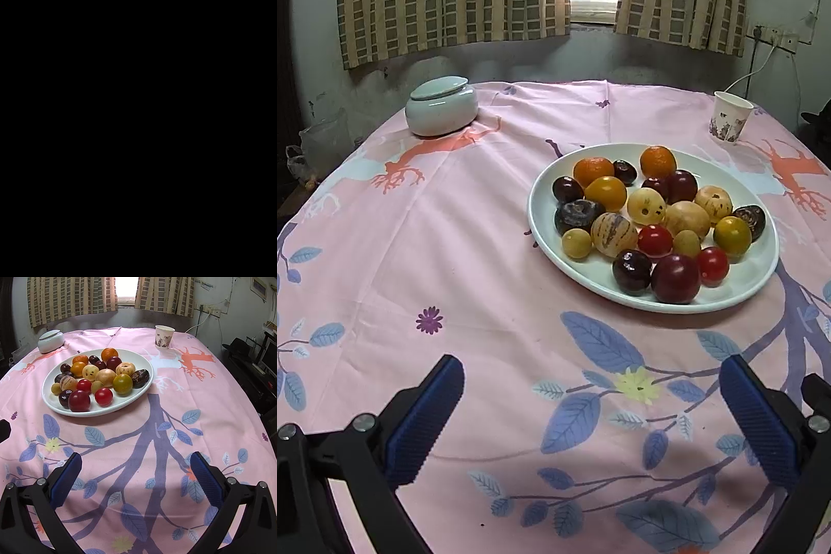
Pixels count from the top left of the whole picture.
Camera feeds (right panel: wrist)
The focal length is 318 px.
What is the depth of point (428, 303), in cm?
24.8
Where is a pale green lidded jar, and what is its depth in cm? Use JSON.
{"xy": [442, 104], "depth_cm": 44.0}
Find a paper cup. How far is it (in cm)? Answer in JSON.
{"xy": [731, 110], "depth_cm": 43.9}
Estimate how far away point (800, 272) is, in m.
0.293
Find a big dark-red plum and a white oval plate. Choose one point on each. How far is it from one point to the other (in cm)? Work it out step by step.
Big dark-red plum: pixel (676, 279), depth: about 23.1 cm
White oval plate: pixel (761, 285), depth: about 23.6 cm
Gap in the image plane: about 7.8 cm
Depth gap = 23.6 - 23.1 = 0.5 cm
Straight-line distance = sqrt(gap in the image plane^2 + depth gap^2) = sqrt(7.8^2 + 0.5^2) = 7.8 cm
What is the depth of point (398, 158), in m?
0.424
